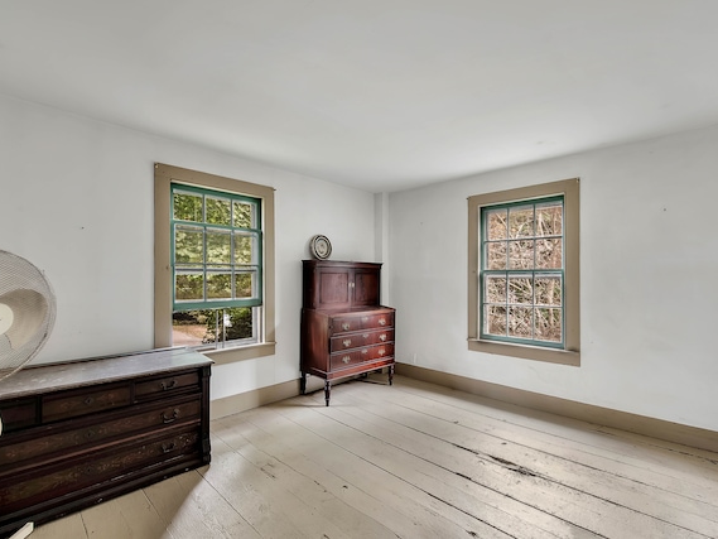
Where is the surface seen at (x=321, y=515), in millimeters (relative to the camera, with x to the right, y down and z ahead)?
(-215, 1412, 2024)

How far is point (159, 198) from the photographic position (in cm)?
303

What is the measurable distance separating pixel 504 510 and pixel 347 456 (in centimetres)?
113

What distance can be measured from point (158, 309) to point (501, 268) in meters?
3.45

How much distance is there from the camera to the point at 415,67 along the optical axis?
6.52ft

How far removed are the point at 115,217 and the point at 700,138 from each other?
4.70 meters

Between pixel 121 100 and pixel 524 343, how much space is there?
412 cm

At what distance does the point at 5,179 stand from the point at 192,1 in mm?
1904

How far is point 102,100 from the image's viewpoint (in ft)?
7.95

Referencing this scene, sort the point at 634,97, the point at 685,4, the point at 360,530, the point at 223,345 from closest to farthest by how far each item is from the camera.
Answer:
the point at 685,4 < the point at 360,530 < the point at 634,97 < the point at 223,345

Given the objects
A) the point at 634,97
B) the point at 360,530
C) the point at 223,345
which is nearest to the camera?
the point at 360,530

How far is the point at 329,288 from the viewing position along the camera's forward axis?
13.4ft

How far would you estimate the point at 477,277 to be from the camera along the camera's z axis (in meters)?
4.07

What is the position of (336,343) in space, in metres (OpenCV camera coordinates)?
(-0.24, 0.80, 3.79)

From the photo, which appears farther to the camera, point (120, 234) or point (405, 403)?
point (405, 403)

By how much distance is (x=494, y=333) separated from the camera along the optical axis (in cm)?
399

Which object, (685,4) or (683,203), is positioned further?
(683,203)

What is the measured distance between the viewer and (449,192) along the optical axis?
4.34 meters

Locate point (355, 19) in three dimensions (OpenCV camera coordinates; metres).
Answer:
(-0.02, -1.15, 1.63)

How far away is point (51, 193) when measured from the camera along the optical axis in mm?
2532

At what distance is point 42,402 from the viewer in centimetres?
201

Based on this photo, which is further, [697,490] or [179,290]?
[179,290]

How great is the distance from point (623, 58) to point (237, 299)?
346 centimetres
